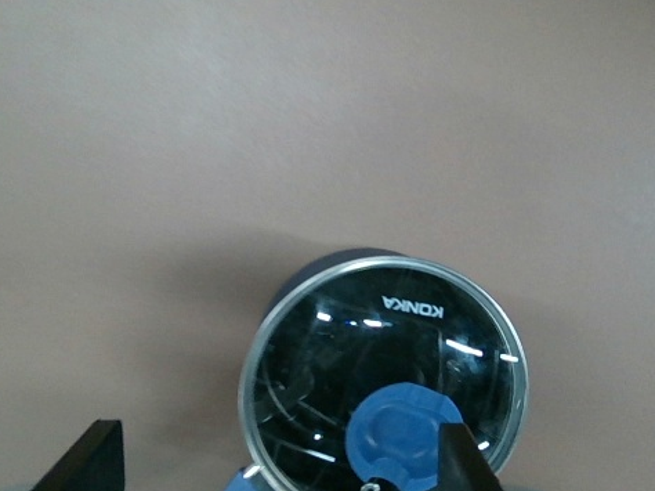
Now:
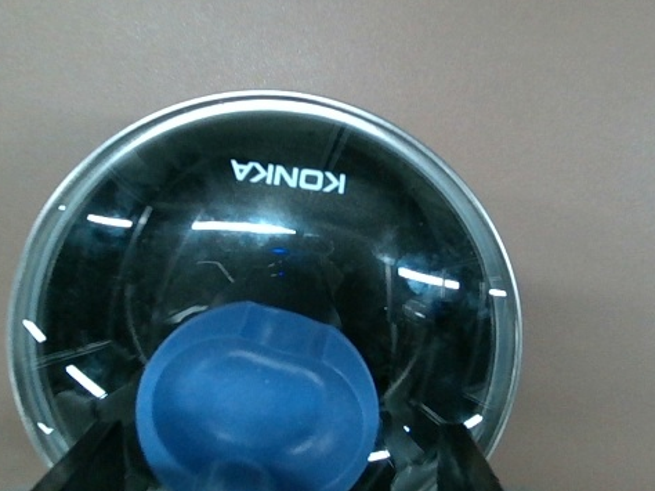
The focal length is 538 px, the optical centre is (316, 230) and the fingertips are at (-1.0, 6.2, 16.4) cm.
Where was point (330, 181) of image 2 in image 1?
[435, 311]
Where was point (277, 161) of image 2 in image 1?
[407, 298]
